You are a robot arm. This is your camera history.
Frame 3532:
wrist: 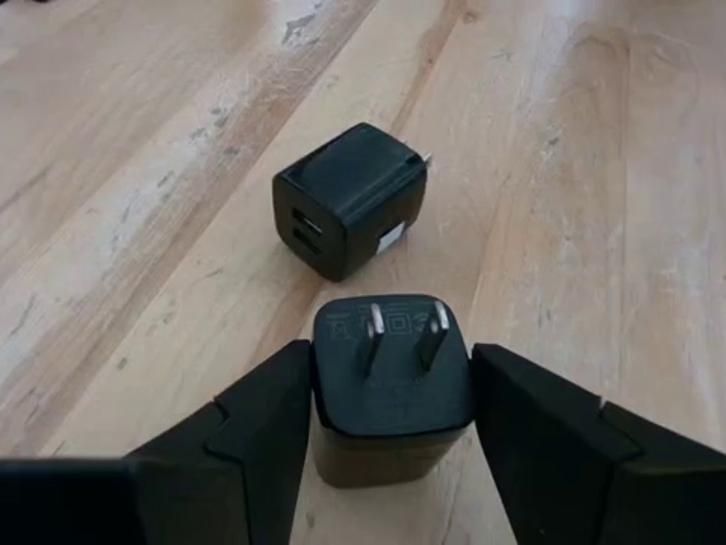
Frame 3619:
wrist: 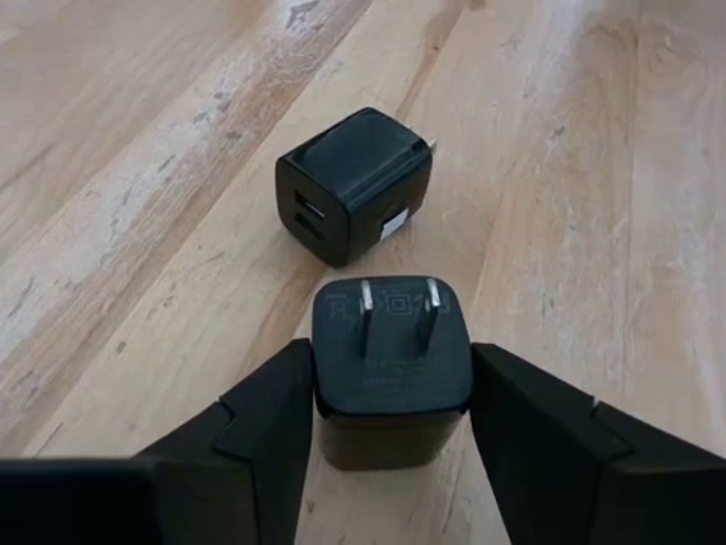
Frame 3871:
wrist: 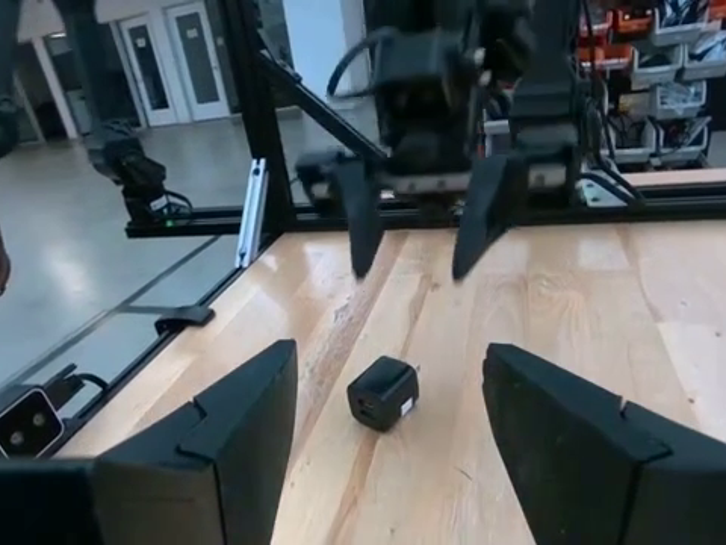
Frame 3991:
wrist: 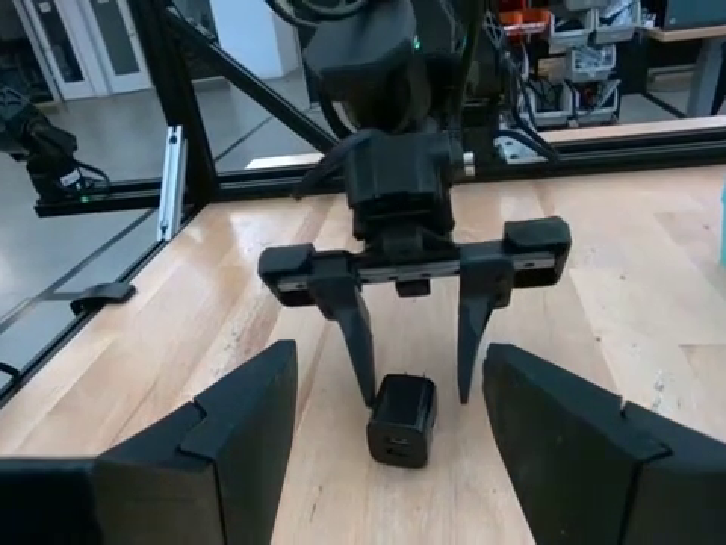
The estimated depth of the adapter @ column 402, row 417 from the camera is 25 cm.
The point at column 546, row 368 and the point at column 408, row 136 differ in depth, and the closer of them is the point at column 546, row 368.
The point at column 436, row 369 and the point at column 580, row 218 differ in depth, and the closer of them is the point at column 436, row 369.
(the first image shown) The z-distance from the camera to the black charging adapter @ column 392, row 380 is 10 cm.
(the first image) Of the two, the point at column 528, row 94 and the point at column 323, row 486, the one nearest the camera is the point at column 323, row 486.
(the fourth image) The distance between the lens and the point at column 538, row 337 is 34 cm.
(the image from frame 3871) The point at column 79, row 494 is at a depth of 3 cm.
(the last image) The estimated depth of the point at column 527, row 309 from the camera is 37 cm.
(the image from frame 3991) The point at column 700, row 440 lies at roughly 6 cm from the camera.
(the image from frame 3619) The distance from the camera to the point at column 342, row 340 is 10 cm.
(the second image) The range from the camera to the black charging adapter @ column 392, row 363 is 10 cm.
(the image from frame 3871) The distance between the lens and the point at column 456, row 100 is 31 cm.
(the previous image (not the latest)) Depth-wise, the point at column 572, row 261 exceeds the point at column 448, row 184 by 18 cm.
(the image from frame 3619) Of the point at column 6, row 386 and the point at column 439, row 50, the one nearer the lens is the point at column 6, row 386.
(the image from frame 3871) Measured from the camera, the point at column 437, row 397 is 35 cm away.
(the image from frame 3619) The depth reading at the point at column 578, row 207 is 18 cm.
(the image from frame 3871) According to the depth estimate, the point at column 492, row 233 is 30 cm from the camera.
